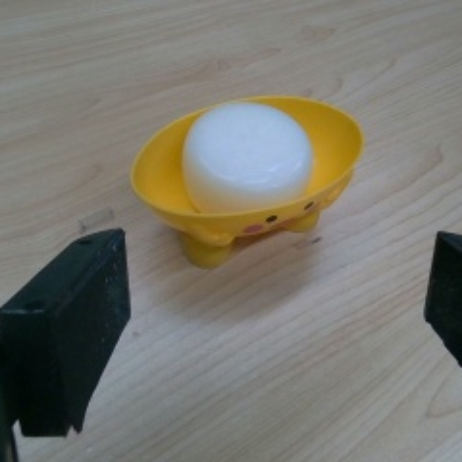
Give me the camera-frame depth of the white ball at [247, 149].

0.196 m

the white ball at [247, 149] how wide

0.061 m

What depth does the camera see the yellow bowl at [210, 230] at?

0.197 m

